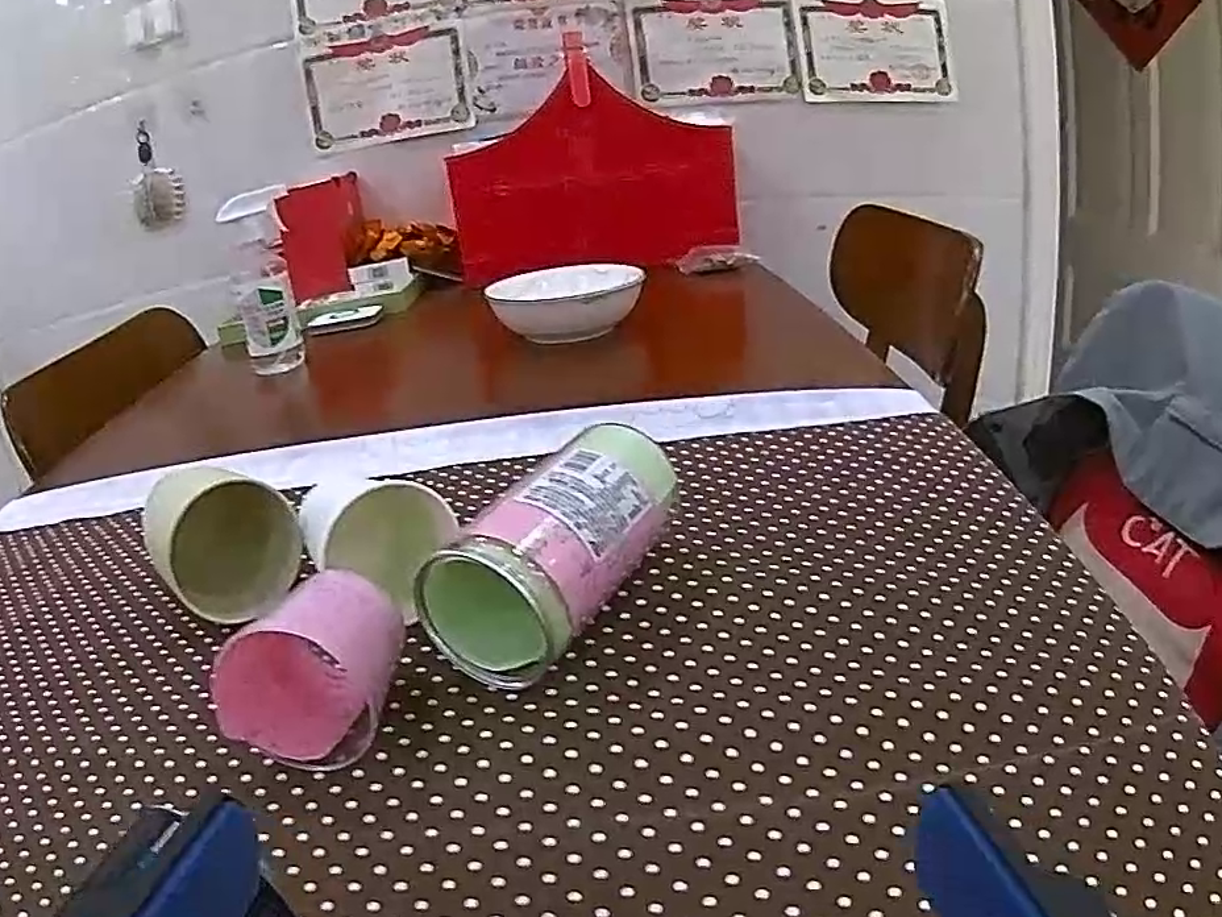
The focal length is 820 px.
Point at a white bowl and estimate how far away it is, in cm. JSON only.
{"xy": [553, 307], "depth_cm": 78.2}
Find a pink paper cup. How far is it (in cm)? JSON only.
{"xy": [304, 675], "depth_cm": 30.7}
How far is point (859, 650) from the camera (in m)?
0.345
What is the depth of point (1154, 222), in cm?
167.4
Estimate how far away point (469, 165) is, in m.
1.076
